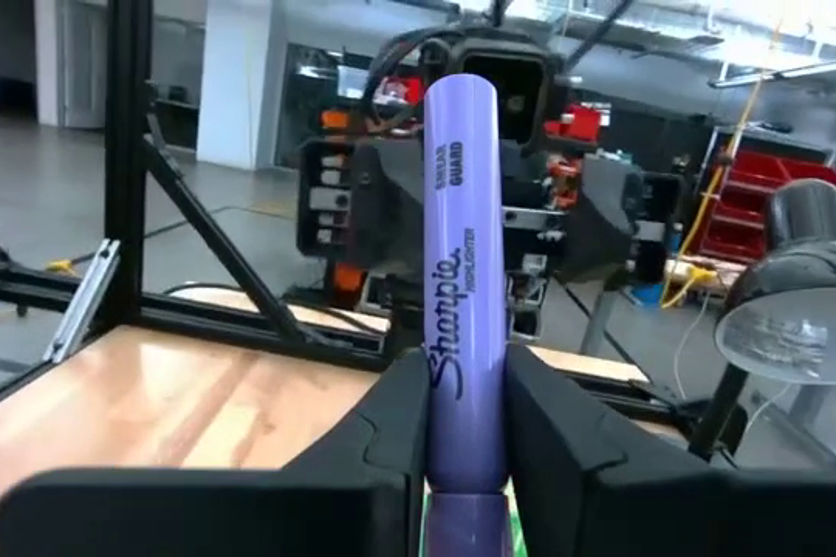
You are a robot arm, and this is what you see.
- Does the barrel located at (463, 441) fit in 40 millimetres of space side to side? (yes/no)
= Yes
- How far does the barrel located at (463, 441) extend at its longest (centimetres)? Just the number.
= 8.7
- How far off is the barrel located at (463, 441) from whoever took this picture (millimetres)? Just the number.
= 92
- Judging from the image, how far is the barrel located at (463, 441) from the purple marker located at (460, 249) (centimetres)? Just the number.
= 3.8
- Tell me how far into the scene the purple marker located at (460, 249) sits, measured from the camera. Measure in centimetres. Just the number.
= 10.4
